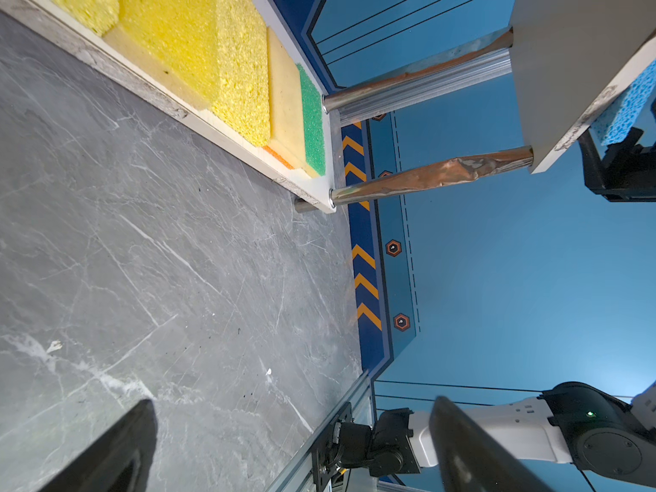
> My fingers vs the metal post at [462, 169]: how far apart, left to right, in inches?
Best guess: 9.3 inches right.
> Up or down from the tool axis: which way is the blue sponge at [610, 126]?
Go up.
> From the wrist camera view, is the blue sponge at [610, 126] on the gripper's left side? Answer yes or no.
no
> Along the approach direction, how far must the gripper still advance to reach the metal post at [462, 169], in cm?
Something like 33.3 centimeters.
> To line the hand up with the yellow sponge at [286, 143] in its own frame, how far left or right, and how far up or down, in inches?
Move 0.2 inches left and 1.9 inches up.
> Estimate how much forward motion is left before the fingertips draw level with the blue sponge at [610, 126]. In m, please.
Roughly 0.193 meters.
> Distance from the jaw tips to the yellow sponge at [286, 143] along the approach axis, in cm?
The yellow sponge at [286, 143] is 24.5 centimeters ahead.
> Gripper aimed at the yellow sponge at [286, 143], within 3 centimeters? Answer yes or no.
no
